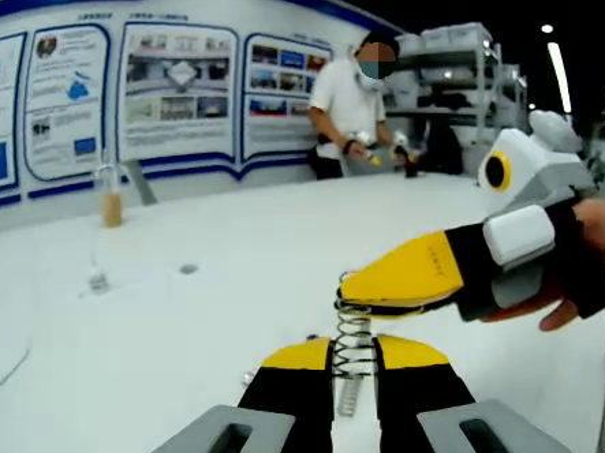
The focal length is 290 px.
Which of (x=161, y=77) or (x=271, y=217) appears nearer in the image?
(x=271, y=217)

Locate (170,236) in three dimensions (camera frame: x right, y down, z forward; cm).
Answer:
(-32.4, 3.0, 65.5)

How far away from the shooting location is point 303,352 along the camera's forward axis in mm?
94

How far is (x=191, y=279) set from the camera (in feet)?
1.510

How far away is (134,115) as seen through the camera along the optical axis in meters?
1.711

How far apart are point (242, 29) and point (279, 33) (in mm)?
371

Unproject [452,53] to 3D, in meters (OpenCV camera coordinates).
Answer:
(1.238, -1.469, 1.897)

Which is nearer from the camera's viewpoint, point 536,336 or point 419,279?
point 419,279

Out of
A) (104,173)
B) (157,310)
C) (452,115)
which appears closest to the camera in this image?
(157,310)

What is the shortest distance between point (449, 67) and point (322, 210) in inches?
101.11

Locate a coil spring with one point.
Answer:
(351,337)

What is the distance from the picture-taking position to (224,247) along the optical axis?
0.598 meters

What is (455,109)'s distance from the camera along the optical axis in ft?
6.487

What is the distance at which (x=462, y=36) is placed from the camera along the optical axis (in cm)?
179.5

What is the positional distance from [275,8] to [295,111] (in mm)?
1011

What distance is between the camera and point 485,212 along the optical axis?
827 millimetres

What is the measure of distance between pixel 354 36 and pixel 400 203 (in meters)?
2.651

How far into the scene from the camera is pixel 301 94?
2495 millimetres
